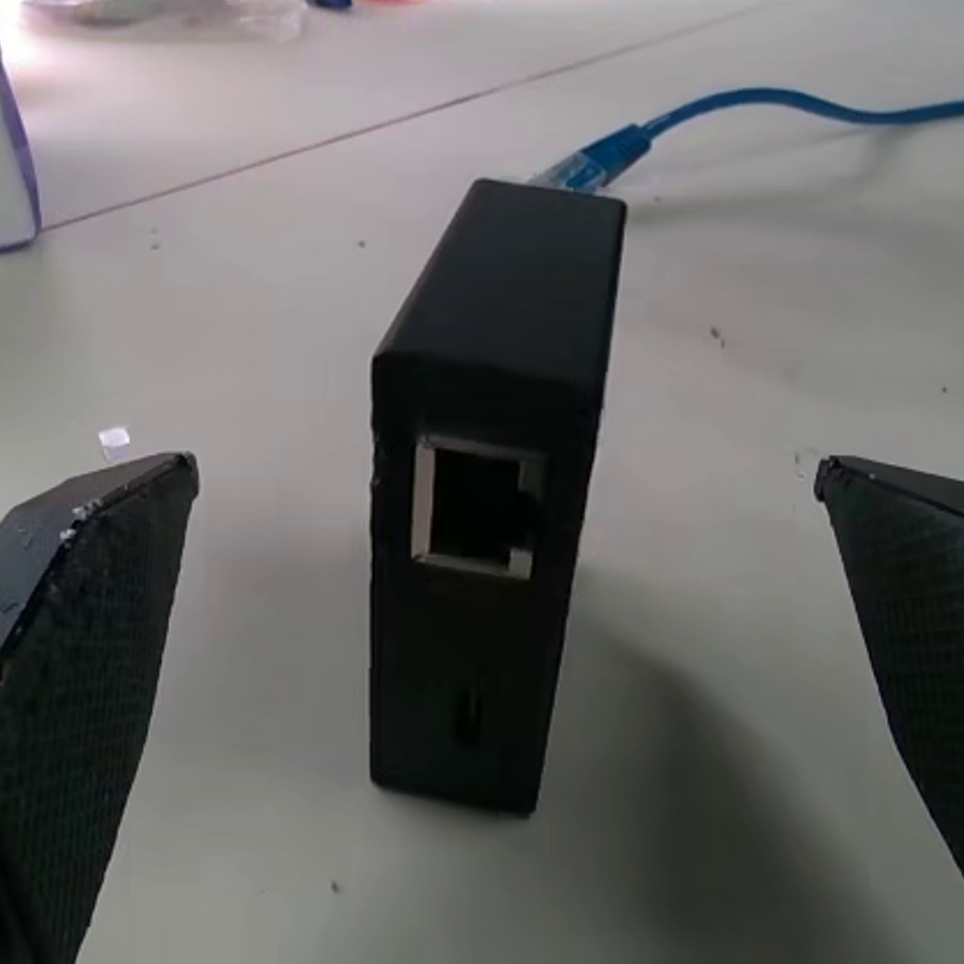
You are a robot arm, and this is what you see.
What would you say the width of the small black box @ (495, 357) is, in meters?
0.018 m
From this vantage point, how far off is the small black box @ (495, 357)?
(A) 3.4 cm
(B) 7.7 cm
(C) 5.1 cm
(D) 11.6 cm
(B)
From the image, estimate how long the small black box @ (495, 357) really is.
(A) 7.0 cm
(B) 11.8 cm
(A)
